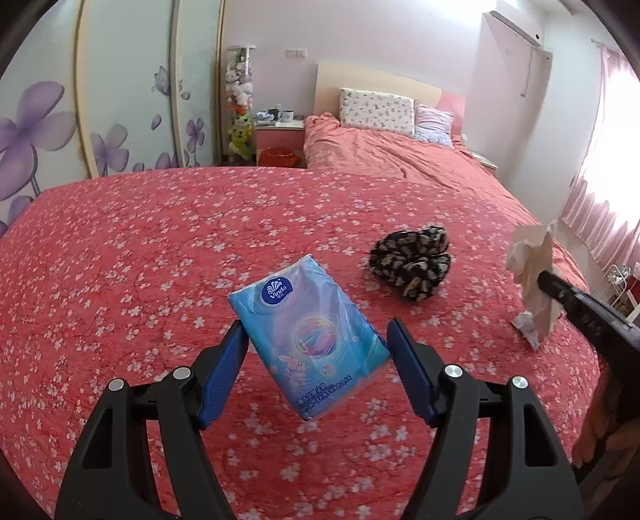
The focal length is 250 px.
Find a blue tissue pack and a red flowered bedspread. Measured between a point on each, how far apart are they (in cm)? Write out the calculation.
Blue tissue pack: at (308, 340), depth ≈ 10.3 cm
Red flowered bedspread: at (120, 260), depth ≈ 20.6 cm
Difference across the image ≈ 21.5 cm
Depth difference = 20.6 − 10.3 = 10.3 cm
Total distance = √(difference across the image² + depth difference²) = √(21.5² + 10.3²) = 23.8 cm
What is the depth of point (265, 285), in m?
0.121
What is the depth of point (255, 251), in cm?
24.0
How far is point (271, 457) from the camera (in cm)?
11.0
